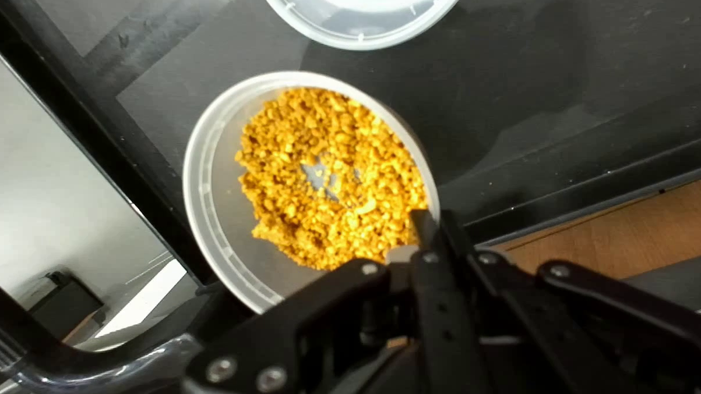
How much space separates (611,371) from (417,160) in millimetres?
100

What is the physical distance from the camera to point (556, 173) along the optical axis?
0.250 m

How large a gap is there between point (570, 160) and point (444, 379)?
0.211 m

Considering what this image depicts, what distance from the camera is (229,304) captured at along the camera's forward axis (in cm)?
33.0

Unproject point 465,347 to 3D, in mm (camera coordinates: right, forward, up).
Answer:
(23, 83, -29)

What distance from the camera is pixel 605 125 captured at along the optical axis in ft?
0.753

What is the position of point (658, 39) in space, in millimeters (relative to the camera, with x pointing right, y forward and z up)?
(149, 203, 76)

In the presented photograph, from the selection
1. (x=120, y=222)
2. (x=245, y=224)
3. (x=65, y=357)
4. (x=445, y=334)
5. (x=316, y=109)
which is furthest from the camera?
(x=120, y=222)

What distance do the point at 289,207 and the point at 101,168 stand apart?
0.572ft

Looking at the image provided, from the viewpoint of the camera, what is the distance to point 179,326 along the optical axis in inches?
12.19

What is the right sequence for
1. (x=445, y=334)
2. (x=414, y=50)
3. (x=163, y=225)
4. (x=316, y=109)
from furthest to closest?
(x=163, y=225) → (x=414, y=50) → (x=316, y=109) → (x=445, y=334)

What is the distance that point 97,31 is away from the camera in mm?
280

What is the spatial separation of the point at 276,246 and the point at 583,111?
7.04 inches

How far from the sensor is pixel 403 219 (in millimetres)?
193

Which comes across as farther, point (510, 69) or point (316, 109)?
point (510, 69)

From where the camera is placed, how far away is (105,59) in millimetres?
290

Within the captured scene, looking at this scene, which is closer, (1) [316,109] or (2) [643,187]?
(1) [316,109]

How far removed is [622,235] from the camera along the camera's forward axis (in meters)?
0.336

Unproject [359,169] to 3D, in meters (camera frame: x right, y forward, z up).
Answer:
(0.004, 0.204, 0.013)

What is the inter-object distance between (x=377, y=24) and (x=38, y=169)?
5.335 ft

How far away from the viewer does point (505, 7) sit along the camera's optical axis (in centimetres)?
21.3

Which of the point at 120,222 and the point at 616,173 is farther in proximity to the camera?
the point at 120,222
